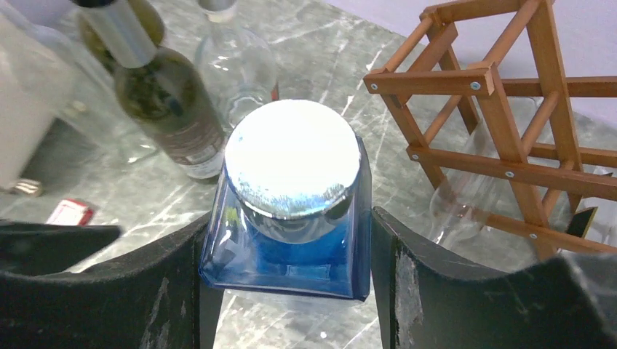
I'm trying to figure out if the blue bottle or the spot at (342, 106) is closer to the camera. Which?

The blue bottle

Find a silver cap and give the pixel.

(293, 155)

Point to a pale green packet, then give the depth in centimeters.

Not visible

